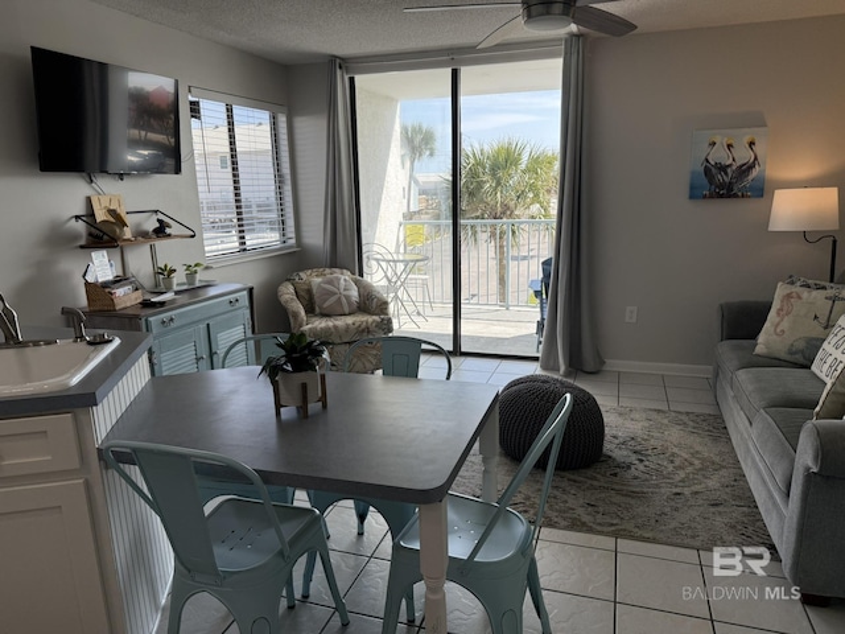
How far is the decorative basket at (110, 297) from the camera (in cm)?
308.6
